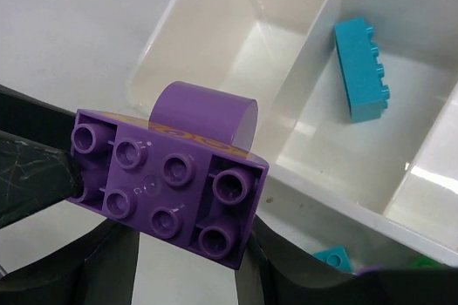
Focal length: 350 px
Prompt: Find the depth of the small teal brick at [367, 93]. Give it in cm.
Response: It's roughly 22 centimeters from the lens.

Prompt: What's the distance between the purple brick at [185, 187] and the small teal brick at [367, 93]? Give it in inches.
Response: Just about 7 inches.

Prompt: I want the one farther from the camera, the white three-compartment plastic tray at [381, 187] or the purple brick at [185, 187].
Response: My answer is the white three-compartment plastic tray.

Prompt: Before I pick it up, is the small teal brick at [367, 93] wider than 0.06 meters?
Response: No

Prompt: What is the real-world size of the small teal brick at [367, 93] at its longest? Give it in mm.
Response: Best guess, 69 millimeters.

